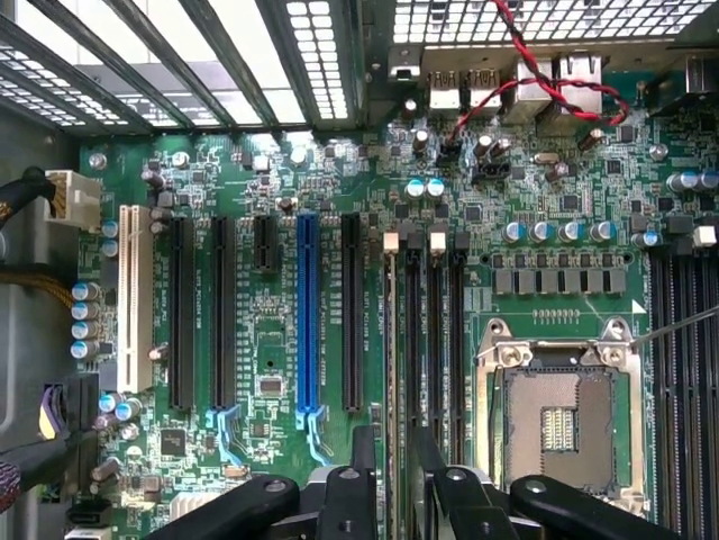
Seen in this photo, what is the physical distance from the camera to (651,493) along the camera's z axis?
0.202 meters

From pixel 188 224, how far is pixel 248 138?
0.051m

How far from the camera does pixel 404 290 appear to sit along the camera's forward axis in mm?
209

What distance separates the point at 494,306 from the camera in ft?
0.684

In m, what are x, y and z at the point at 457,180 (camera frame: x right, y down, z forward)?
(0.047, -0.045, 0.212)

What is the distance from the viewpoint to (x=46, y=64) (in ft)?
0.501

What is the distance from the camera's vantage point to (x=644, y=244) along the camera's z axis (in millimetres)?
202

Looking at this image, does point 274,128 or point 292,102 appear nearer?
point 292,102

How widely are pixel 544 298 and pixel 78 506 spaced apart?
242 millimetres

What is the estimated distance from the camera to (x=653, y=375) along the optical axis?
204mm

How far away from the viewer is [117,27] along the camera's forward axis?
134 millimetres

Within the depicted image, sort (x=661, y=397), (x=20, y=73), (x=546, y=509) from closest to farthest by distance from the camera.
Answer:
(x=546, y=509) → (x=20, y=73) → (x=661, y=397)

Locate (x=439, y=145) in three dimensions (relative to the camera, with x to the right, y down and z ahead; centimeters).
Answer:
(3.7, -5.9, 20.0)

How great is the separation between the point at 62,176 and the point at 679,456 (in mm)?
306

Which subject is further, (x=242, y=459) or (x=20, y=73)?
(x=242, y=459)

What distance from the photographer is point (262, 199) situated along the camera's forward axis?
21.5cm

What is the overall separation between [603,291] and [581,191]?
0.048 m

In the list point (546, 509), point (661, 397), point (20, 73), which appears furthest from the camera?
point (661, 397)

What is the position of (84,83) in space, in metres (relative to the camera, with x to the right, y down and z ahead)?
(-0.105, -0.073, 0.168)

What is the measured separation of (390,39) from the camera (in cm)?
17.4

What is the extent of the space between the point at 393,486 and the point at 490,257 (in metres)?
0.117

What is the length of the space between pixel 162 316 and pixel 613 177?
0.227 meters

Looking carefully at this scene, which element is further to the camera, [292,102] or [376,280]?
[376,280]
